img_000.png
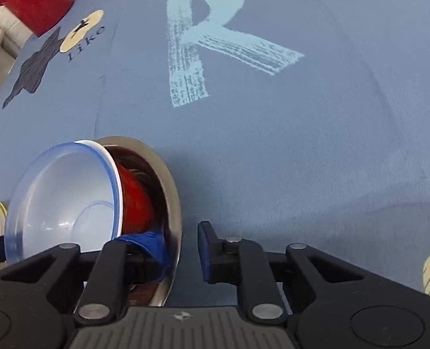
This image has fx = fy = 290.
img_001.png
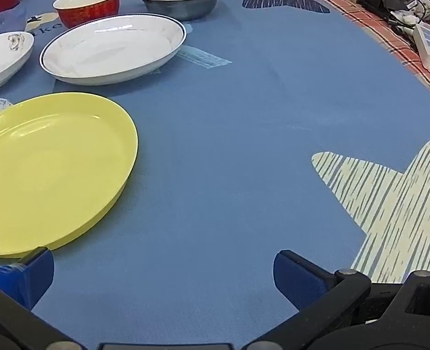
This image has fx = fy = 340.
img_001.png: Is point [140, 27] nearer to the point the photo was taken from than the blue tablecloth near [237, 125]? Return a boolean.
False

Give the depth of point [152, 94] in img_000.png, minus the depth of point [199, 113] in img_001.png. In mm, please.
-49 mm.

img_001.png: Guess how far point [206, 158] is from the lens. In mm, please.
Roughly 271 mm.

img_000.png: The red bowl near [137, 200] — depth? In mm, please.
Roughly 138 mm.

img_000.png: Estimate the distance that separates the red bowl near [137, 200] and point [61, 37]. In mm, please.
Roughly 526 mm.

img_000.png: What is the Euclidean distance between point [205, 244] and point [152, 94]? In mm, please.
Roughly 193 mm.

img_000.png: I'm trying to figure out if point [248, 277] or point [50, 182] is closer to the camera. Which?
Point [248, 277].

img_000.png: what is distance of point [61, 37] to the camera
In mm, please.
Roughly 488 mm.

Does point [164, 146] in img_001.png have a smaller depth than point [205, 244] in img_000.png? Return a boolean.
False

